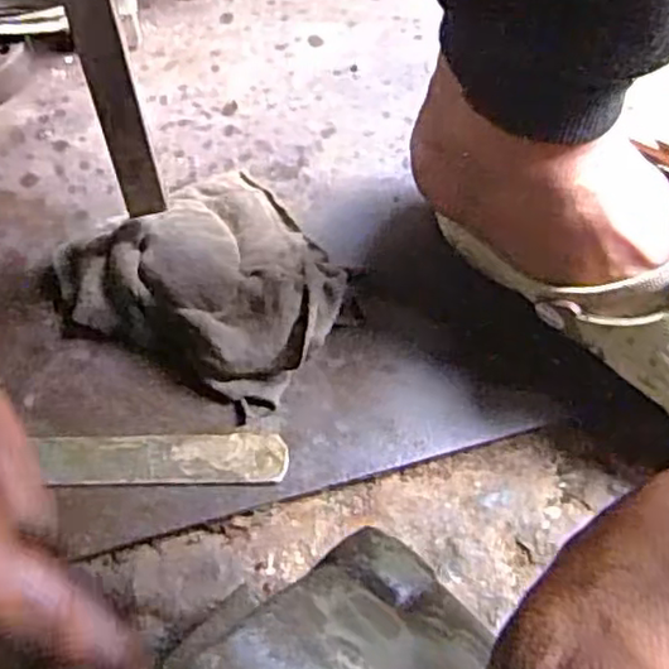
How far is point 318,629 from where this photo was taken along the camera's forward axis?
177 millimetres

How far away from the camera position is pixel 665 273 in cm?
32.1

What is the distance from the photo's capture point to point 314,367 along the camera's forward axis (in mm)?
393

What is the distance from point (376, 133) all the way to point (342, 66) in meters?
0.060

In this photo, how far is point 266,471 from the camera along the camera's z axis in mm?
363

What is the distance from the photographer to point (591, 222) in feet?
1.081

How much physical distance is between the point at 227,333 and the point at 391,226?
0.388 ft

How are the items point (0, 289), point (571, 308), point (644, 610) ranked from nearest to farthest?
point (644, 610)
point (571, 308)
point (0, 289)

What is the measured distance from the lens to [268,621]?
174mm

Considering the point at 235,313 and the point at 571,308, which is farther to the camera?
the point at 235,313

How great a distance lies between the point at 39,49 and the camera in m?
0.513

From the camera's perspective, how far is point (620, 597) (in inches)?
5.14

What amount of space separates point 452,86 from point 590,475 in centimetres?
18.4

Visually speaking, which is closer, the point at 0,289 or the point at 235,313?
the point at 235,313

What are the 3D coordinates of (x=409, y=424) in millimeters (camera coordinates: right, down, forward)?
(35, 43, 377)

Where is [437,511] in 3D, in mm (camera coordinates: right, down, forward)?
(47, 81, 363)

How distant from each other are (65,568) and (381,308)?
0.222 meters

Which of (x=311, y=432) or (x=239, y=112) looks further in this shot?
(x=239, y=112)

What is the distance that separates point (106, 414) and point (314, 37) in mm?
281

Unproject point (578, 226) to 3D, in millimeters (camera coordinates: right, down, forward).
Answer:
(101, -45, 332)

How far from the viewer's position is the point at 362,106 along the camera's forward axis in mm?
487

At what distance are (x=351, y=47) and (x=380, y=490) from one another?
0.955ft

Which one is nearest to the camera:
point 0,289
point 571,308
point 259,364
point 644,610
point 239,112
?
point 644,610
